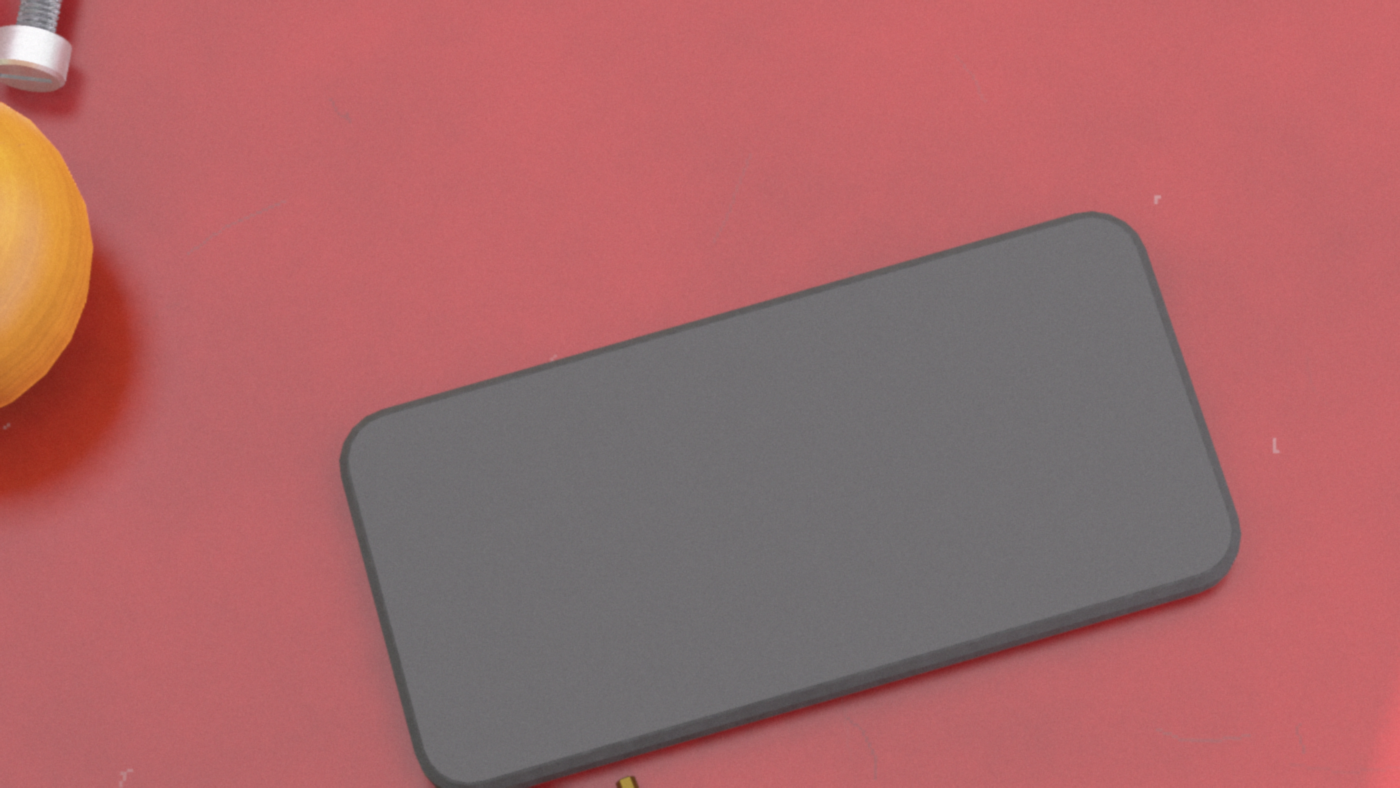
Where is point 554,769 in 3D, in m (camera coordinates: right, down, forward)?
(-0.027, 0.068, 0.670)

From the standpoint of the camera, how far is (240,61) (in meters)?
0.722

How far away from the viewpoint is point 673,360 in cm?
69.2

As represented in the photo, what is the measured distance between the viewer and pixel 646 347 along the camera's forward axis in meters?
0.693

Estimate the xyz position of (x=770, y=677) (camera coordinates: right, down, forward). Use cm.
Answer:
(1.3, 5.2, 67.3)

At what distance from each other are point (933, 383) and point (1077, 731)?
70mm

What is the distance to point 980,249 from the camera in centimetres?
69.6

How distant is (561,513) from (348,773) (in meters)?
0.062

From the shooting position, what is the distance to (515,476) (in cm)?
68.6

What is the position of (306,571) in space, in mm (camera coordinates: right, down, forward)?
(-74, 33, 690)

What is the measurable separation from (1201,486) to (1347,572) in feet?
0.105

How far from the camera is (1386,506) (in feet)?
2.254

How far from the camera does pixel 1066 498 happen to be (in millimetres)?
681

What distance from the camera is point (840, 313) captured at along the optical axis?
69.3 centimetres

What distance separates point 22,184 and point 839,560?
164 millimetres

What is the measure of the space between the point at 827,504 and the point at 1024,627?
0.141 ft

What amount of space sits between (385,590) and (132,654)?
0.163 feet

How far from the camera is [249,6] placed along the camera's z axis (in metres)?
0.725
